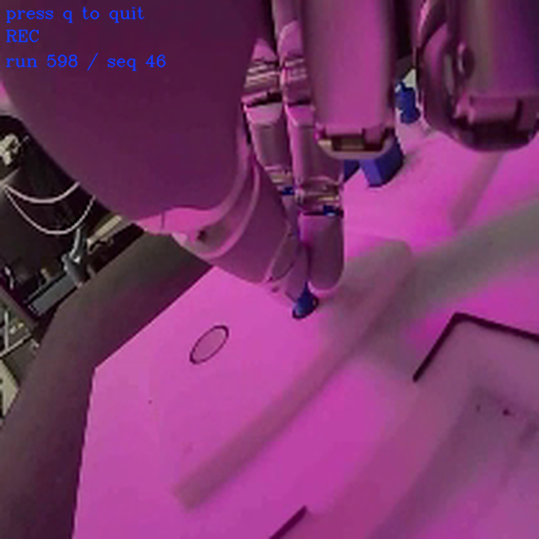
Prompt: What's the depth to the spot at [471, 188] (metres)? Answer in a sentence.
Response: The spot at [471, 188] is at a depth of 0.138 m.

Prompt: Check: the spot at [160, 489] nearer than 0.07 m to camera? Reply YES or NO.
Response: NO

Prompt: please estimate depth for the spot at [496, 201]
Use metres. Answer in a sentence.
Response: The camera is separated from the spot at [496, 201] by 0.123 m.

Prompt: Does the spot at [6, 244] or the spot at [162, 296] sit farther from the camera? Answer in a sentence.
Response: For the spot at [6, 244] versus the spot at [162, 296], the deeper object is the spot at [6, 244].

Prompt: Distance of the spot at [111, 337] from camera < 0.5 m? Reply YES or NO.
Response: YES

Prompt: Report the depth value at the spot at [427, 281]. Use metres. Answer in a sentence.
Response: The camera's distance to the spot at [427, 281] comes out to 0.121 m.

